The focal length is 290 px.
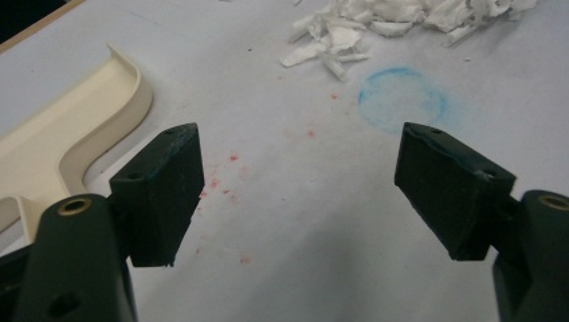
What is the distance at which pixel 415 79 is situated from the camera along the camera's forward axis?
16.7 centimetres

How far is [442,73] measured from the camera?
166 millimetres

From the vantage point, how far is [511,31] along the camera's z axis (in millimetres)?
171

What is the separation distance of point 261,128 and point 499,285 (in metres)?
0.133

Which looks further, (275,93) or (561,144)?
(275,93)

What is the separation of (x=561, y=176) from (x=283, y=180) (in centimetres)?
12.0

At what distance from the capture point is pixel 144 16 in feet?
0.951

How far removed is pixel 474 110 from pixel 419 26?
0.255 feet

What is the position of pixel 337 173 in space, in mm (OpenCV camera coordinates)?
(26, 6, 145)

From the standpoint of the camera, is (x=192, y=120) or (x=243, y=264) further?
(x=192, y=120)

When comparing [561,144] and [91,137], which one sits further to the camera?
[91,137]

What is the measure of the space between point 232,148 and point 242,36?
0.361 feet

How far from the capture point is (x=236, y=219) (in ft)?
0.471

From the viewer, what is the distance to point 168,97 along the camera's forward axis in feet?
0.684

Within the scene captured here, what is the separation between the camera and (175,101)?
0.204 m

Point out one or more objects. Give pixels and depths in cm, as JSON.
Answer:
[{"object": "scraps", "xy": [404, 18], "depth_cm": 19.8}, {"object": "dustpan", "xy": [59, 141], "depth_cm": 20.7}]

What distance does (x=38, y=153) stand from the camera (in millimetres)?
205

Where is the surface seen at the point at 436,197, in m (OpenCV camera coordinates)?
(0.044, 0.011, 0.084)
